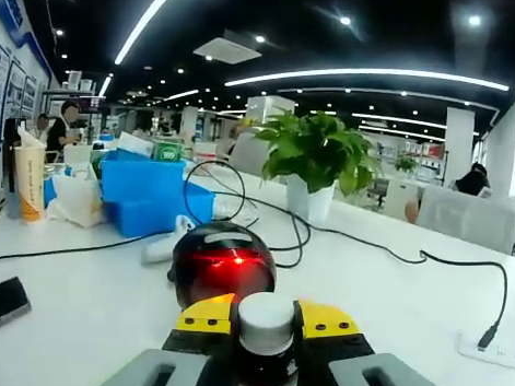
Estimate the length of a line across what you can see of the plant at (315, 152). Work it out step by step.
Actual size ≈ 21.0 cm
Endpoints: (313, 193), (318, 113)
Size in the image = √((318 − 313)² + (193 − 113)²) = 80 px
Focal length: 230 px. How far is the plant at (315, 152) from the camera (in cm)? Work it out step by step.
Distance from the camera = focal length × actual size ÷ size in the image = 230 × 21.0 ÷ 80 = 60.4 cm
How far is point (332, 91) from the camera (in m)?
4.709
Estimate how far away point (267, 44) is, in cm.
343.1
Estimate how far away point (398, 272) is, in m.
0.391
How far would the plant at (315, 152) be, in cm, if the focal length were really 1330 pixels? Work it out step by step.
Distance from the camera = focal length × actual size ÷ size in the image = 1330 × 21.0 ÷ 80 = 349.1 cm
